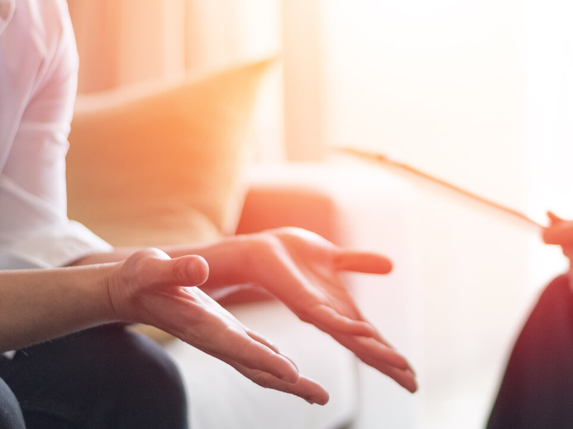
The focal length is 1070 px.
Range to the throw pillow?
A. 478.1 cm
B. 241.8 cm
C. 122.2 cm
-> C.
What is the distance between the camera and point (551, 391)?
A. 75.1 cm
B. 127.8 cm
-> B.
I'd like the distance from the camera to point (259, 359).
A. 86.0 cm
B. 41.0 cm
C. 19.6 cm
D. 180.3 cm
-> A.
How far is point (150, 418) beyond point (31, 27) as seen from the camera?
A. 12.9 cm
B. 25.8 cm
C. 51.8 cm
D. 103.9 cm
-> A.
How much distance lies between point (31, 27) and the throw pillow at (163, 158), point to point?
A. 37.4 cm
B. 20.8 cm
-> A.
